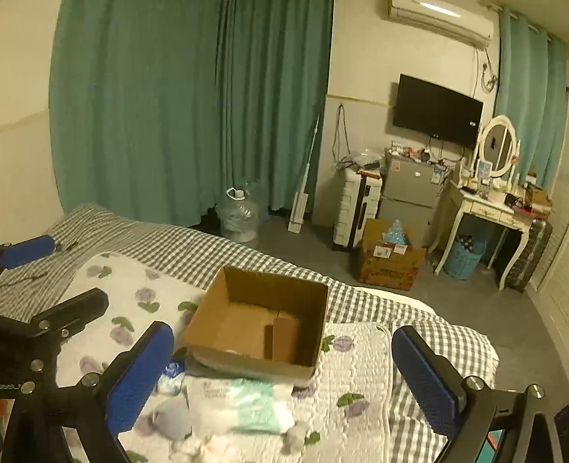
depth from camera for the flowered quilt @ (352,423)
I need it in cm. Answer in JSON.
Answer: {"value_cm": 33.7}
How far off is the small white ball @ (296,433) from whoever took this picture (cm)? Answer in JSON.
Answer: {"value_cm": 33.3}
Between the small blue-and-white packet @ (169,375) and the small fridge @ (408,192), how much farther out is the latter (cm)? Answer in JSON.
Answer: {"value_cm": 130.6}
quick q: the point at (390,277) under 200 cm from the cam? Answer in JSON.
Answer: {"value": true}
